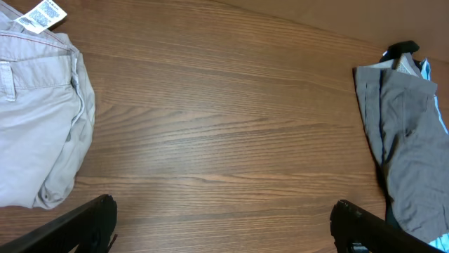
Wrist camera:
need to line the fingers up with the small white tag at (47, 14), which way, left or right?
left
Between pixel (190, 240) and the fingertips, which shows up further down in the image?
pixel (190, 240)
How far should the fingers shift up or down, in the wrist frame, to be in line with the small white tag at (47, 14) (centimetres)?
7.5 cm up
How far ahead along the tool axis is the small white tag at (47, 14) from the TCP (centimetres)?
33.6 cm
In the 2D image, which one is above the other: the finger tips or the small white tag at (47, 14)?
the small white tag at (47, 14)
